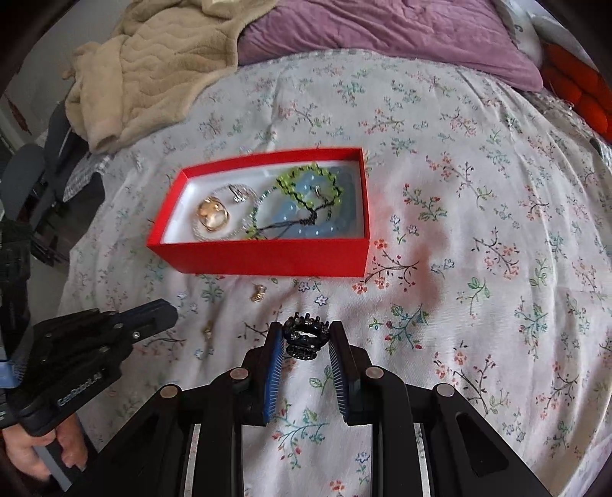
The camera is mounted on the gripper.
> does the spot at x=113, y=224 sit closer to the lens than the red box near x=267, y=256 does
No
